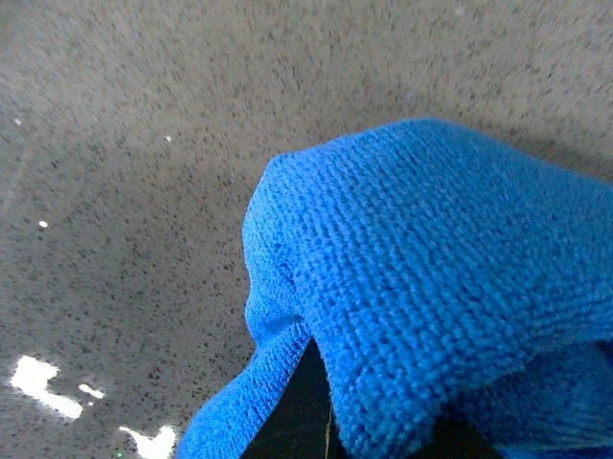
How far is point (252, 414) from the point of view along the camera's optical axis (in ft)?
0.312

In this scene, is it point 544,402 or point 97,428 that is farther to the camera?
point 97,428

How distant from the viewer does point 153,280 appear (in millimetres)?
213

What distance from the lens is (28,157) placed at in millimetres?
246

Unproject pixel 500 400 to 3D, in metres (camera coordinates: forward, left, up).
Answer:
(0.066, -0.034, -0.029)

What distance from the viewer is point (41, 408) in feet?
0.700

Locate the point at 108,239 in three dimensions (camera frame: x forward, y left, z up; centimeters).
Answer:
(22.4, 11.7, -0.3)

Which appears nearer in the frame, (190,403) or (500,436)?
(500,436)

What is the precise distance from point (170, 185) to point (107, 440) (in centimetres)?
14.3

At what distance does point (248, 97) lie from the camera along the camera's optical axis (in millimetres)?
224

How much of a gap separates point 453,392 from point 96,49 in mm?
293

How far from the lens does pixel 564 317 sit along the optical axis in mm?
64

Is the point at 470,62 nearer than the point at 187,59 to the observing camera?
Yes

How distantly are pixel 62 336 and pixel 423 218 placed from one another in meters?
0.229

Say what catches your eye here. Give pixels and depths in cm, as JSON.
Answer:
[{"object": "bright wet patches", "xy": [38, 375], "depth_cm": 21.7}, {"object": "towel", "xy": [430, 269], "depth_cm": 6.3}]

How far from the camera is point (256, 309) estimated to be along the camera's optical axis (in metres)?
0.117

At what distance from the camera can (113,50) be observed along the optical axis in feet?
0.816
